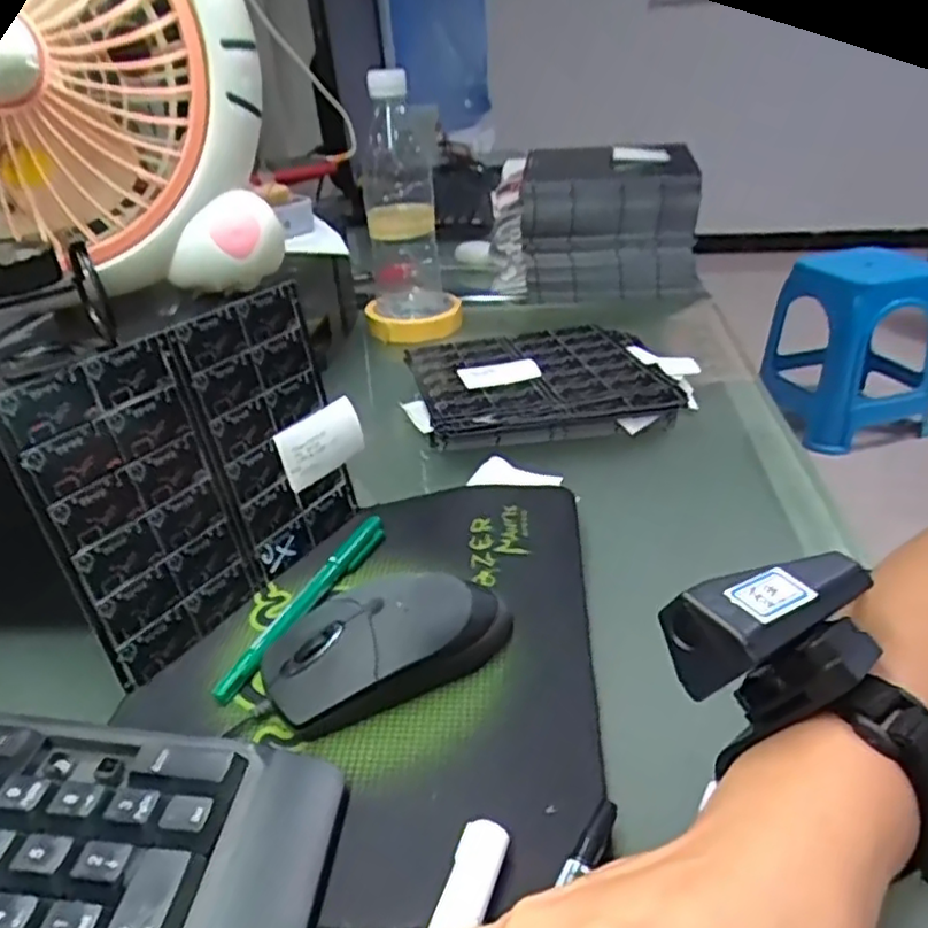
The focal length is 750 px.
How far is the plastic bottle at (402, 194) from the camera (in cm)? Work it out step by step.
Edges: (385, 68), (411, 318)
Real span ≈ 23.1 cm
Span in the image = sqrt((411 - 385)^2 + (318 - 68)^2) = 251 px
Depth = focal length * real span / span in the image = 750 * 23.1 / 251 = 69.0 cm
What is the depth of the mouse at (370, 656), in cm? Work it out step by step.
Edges: (266, 695), (498, 595)
Real span ≈ 11.1 cm
Span in the image = sqrt((498 - 266)^2 + (695 - 595)^2) = 253 px
Depth = focal length * real span / span in the image = 750 * 11.1 / 253 = 32.9 cm
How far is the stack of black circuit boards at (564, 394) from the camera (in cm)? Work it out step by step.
Edges: (417, 429), (689, 396)
Real span ≈ 20.7 cm
Span in the image = sqrt((689 - 417)^2 + (429 - 396)^2) = 274 px
Depth = focal length * real span / span in the image = 750 * 20.7 / 274 = 56.7 cm
